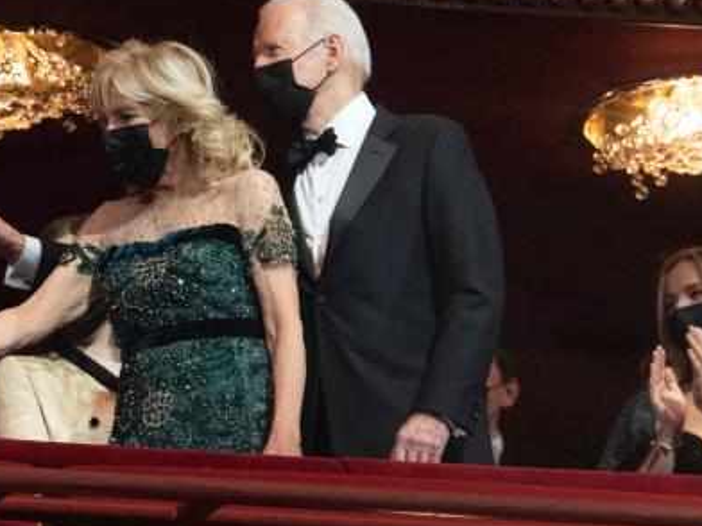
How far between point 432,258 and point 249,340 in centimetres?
32

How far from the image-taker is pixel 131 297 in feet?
25.9

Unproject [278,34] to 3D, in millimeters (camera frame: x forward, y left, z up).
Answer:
(8290, 113, 357)

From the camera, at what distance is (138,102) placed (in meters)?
8.02

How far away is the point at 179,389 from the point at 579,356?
889 cm

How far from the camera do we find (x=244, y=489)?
5.35 meters

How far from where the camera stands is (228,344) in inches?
308

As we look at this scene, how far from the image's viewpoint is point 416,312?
7.92 metres

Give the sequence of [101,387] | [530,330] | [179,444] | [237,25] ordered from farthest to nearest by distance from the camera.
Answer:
1. [530,330]
2. [237,25]
3. [101,387]
4. [179,444]

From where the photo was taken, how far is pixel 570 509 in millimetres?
5567

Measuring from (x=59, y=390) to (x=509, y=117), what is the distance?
4.81 m

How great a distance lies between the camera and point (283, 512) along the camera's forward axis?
214 inches

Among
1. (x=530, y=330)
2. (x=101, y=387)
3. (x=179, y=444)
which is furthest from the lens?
(x=530, y=330)

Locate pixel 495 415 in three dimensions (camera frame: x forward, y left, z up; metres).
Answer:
(12.72, -0.35, -0.37)

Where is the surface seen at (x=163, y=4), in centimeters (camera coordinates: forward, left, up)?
(1205, 43, 59)

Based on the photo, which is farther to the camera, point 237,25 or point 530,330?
point 530,330

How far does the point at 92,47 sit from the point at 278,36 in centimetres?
426

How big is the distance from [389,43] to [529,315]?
3.66 metres

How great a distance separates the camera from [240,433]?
303 inches

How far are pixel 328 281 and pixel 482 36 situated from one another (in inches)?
185

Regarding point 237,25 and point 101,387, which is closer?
point 101,387

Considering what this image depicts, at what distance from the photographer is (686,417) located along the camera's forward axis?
364 inches

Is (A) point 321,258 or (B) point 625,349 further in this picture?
(B) point 625,349
